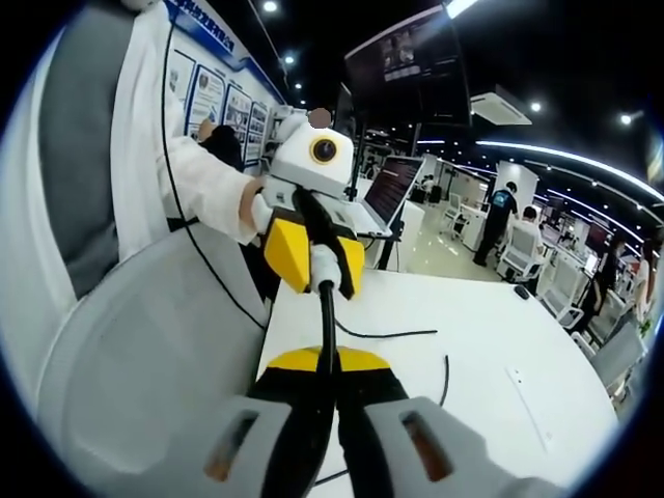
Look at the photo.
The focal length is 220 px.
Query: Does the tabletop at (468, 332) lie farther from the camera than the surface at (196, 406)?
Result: yes
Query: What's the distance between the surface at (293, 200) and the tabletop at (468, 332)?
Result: around 57.8 cm
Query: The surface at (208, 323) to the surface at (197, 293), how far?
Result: around 4.8 cm
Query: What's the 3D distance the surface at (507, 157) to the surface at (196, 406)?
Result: around 692.6 cm
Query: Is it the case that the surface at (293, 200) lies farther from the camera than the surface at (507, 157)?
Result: no
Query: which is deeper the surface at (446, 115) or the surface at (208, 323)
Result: the surface at (446, 115)
